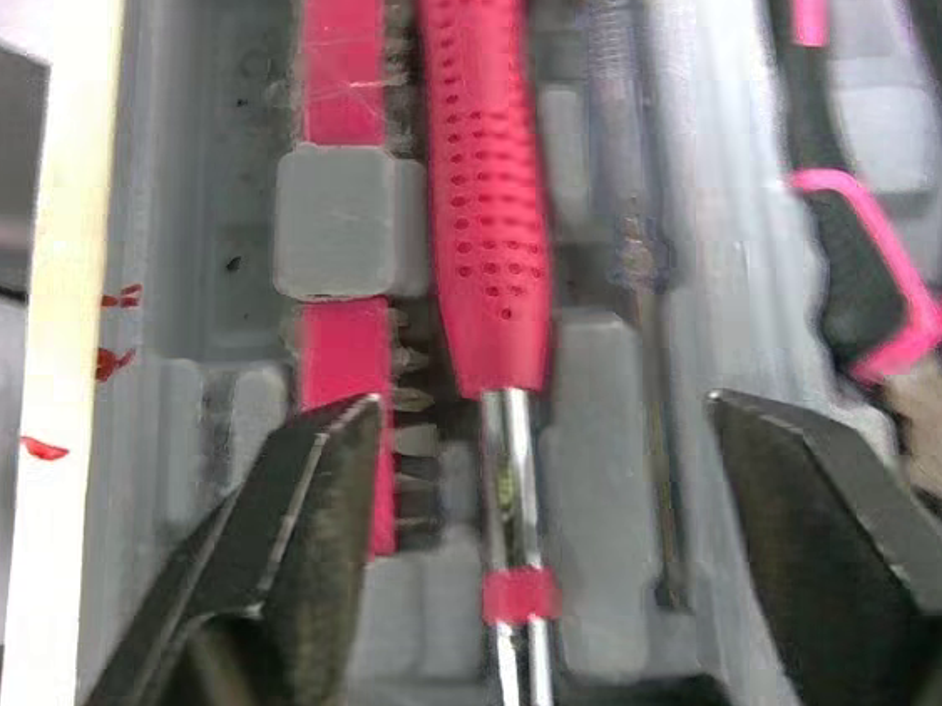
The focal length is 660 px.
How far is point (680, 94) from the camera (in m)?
0.132
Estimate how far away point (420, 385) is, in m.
0.123
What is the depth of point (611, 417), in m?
0.122
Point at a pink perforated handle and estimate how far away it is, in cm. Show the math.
Location: (491, 248)
Edges: (430, 187), (540, 178)
Size in the image = sqrt((540 - 430)^2 + (187 - 178)^2) = 110 px
Real size: about 2.2 cm
Distance from the camera = focal length * real size / size in the image = 660 * 2.2 / 110 = 13.2 cm
